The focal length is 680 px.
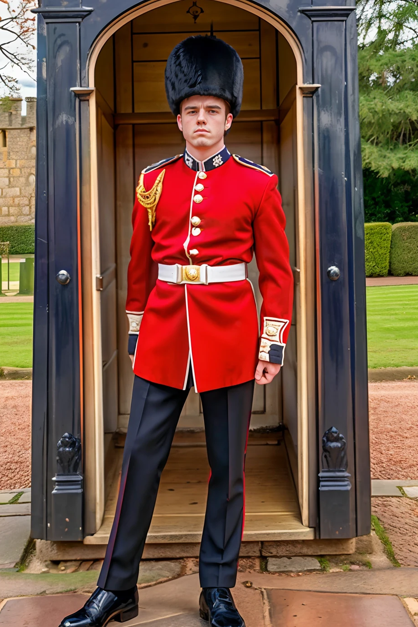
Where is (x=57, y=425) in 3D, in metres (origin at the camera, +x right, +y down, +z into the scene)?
(-0.54, 0.40, 2.43)

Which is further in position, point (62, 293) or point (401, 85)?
point (401, 85)

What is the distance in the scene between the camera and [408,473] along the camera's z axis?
3676mm

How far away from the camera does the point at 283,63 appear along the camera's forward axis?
318cm

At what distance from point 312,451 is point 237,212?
95cm

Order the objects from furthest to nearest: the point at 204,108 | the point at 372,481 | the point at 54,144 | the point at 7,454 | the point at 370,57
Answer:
the point at 370,57
the point at 7,454
the point at 372,481
the point at 54,144
the point at 204,108

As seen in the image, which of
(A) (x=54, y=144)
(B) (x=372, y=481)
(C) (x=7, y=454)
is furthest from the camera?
(C) (x=7, y=454)

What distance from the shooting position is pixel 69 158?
7.83ft

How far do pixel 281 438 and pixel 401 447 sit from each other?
3.29 feet

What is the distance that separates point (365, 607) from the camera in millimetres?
2137

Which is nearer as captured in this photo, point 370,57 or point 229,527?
point 229,527

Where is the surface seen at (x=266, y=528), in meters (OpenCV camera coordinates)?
(0.21, 0.80, 2.53)

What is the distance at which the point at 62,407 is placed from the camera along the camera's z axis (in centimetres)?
243

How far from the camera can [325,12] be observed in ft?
7.77

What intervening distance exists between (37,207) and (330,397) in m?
1.24

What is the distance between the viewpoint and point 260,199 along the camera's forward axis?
2079mm

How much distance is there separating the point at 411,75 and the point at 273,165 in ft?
41.1

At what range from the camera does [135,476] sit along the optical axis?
80.3 inches

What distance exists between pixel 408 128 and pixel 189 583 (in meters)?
14.2

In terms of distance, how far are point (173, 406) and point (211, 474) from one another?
0.78 feet

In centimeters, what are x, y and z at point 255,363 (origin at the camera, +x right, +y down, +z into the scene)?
(14, 15, 211)

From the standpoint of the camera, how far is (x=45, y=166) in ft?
7.87
